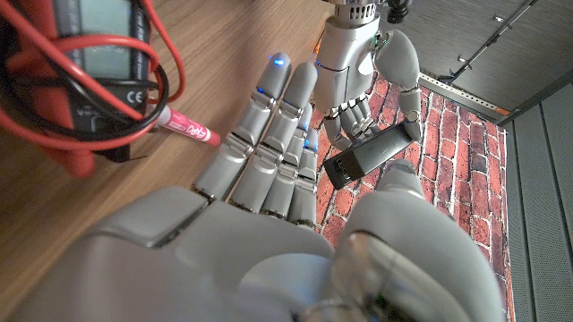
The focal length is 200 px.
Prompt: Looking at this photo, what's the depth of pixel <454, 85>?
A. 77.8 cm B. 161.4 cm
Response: B

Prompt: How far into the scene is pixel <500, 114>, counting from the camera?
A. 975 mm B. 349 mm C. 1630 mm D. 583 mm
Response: C

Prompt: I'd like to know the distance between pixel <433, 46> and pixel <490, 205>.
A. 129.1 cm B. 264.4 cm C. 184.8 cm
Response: A

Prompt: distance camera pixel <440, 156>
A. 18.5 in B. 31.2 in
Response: B

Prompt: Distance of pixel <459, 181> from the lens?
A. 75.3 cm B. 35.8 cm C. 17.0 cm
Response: A

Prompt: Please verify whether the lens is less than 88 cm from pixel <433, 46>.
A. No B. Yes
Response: A

